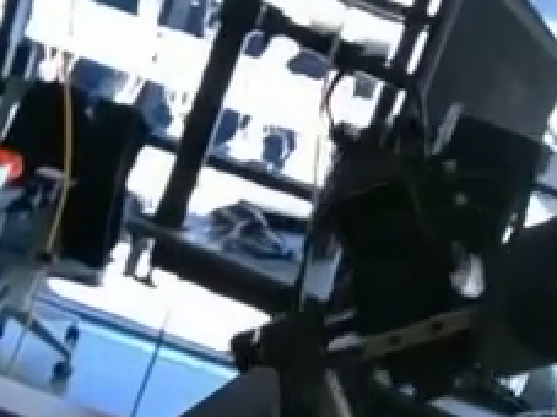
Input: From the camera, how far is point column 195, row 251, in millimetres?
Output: 1260mm
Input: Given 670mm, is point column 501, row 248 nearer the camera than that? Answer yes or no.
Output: Yes
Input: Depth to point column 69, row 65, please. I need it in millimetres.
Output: 3570mm
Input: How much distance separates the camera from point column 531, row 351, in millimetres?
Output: 351mm
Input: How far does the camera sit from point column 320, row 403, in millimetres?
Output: 368mm
